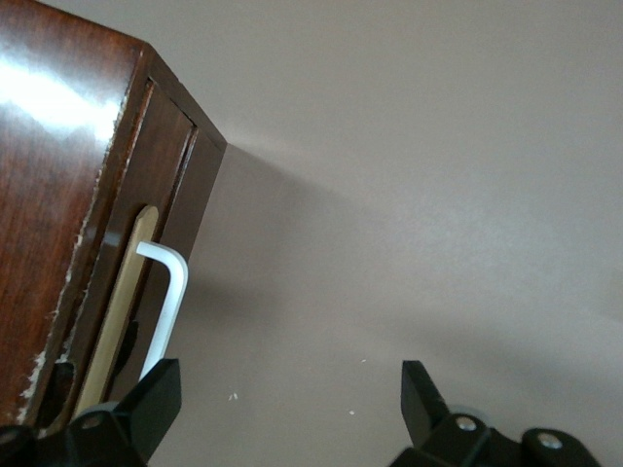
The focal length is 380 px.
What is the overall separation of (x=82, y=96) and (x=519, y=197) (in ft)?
1.262

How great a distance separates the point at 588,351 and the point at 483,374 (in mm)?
117

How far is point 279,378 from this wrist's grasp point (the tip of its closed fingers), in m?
0.229

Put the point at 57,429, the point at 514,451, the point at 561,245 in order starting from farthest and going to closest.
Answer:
the point at 561,245
the point at 57,429
the point at 514,451

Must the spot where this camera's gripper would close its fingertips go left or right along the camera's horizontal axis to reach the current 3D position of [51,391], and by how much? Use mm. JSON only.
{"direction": "left", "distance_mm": 114}

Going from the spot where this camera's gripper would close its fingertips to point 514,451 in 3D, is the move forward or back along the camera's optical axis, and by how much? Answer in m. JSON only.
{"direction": "back", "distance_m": 0.064}

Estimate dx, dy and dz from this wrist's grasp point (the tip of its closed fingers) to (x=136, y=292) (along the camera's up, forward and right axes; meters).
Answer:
(0.028, 0.074, -0.103)

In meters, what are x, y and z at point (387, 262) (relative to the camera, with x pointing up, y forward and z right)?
(-0.025, 0.380, 0.074)

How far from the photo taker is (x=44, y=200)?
0.512 feet

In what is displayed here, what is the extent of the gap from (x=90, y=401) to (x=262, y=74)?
0.306 meters

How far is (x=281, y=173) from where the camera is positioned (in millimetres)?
371

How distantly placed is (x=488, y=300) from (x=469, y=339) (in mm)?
45

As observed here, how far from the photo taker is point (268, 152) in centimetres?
37.0

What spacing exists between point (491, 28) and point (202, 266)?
37.5cm

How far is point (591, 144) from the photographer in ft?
1.275

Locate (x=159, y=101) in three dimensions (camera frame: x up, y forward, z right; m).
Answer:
(0.066, 0.182, -0.076)

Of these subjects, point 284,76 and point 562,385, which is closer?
point 284,76

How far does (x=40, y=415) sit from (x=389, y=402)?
1.006 feet

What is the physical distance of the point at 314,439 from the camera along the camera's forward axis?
0.381 meters

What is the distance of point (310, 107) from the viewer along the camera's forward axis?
371mm

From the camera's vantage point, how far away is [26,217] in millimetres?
156

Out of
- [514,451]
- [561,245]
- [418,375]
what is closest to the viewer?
[514,451]

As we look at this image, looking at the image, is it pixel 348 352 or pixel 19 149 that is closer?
pixel 19 149

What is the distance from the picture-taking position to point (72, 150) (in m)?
0.156

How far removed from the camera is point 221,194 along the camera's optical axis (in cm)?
36.8

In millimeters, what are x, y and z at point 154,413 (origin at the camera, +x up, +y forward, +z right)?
(-60, 126, -54)

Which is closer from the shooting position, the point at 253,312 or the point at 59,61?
the point at 59,61
